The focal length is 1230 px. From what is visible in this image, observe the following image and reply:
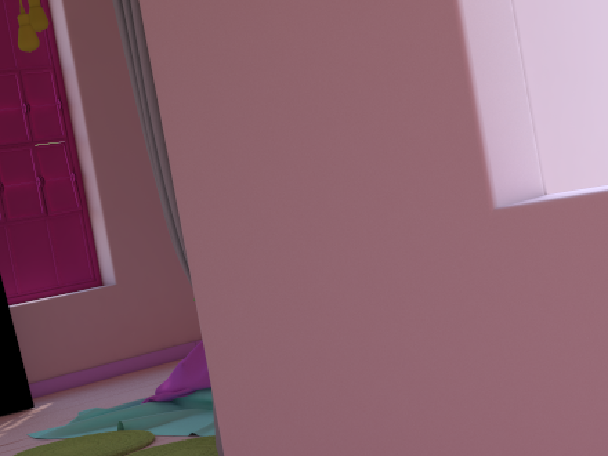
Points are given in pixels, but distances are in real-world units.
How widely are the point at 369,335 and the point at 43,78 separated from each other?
637 cm

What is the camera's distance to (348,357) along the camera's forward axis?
12.9 ft

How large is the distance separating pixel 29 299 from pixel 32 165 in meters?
1.05

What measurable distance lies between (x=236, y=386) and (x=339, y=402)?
0.51 m

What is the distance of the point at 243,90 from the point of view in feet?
13.5

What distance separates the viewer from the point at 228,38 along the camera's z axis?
13.5 ft

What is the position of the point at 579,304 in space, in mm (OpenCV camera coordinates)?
(716, 203, 3271)

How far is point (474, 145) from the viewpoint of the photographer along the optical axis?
345cm

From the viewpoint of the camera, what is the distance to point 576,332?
129 inches

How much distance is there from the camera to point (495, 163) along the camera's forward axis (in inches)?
136

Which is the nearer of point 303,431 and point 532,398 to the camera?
point 532,398

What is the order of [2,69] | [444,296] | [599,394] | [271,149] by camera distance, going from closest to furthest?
[599,394] → [444,296] → [271,149] → [2,69]

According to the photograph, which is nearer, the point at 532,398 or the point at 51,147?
the point at 532,398

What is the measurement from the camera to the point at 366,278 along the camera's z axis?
3.82 m

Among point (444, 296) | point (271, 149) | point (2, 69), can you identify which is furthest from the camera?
point (2, 69)

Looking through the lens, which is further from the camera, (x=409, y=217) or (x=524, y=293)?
(x=409, y=217)

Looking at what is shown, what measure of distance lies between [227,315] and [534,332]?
1.31 m

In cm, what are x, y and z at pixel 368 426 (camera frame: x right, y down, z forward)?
(20, 63, 391)

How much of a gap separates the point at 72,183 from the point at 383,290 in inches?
247

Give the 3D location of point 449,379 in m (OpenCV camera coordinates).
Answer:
(0.43, 0.45, 3.63)

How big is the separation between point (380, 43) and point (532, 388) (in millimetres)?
1083

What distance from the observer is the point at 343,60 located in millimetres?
3760

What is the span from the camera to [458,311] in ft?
11.7
